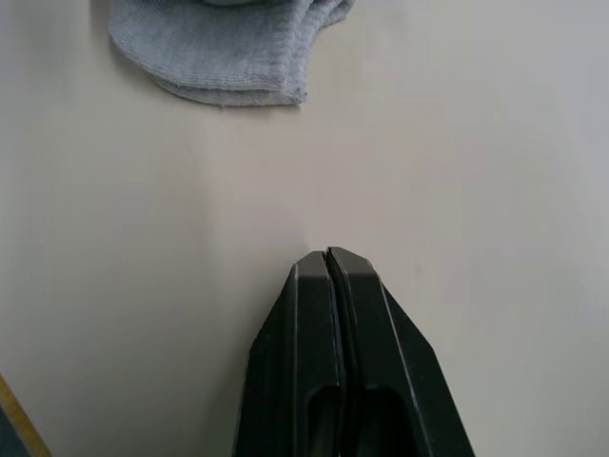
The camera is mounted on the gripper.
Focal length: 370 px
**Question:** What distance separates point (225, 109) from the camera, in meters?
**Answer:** 0.126 m

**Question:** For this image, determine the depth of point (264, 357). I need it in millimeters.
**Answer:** 62 mm

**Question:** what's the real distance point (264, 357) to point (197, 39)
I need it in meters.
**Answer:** 0.113 m

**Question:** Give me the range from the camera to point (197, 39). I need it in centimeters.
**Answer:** 12.9 cm

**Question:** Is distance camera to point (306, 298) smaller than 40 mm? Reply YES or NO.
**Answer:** NO

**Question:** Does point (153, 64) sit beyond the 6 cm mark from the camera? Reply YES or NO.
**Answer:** YES

